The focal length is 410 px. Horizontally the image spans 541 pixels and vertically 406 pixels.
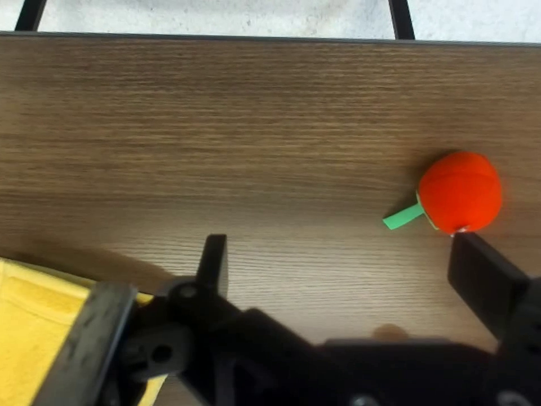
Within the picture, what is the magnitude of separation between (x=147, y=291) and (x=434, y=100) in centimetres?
26.6

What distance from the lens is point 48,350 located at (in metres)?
0.35

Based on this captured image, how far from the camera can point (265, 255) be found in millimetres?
331

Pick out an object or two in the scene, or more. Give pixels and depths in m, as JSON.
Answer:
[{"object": "folded yellow cloth", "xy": [24, 332], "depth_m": 0.345}]

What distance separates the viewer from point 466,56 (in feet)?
0.83

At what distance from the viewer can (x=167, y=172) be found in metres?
0.29

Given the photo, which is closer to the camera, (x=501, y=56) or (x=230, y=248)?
(x=501, y=56)

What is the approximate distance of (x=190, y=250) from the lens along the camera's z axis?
328mm

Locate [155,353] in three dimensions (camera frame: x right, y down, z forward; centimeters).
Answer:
(-2.9, 3.7, 10.3)

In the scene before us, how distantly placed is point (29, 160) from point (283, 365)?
272 millimetres

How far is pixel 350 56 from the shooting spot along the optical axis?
0.831 ft

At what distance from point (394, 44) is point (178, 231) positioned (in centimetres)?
19.9

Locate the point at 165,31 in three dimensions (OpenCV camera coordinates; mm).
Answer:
(-242, -395, 956)

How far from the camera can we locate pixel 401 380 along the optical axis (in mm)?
82

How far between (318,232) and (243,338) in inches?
9.18

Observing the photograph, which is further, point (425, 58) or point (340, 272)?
point (340, 272)

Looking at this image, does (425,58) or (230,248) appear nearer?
(425,58)

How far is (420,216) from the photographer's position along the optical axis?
0.31 metres
